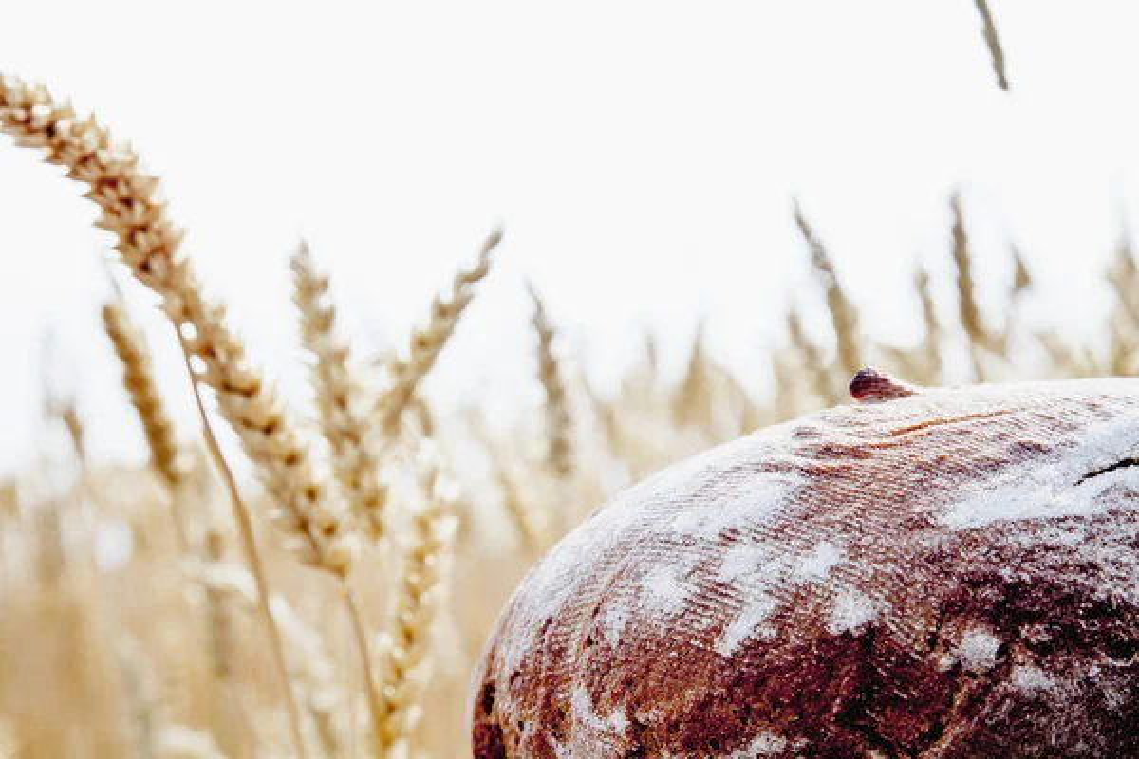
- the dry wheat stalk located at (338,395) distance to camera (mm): 432
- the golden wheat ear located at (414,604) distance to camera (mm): 425
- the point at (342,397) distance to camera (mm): 432
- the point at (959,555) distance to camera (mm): 307
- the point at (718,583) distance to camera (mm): 318
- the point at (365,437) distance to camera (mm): 433
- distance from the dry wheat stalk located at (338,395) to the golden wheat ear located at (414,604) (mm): 62
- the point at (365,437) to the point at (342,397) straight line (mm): 13
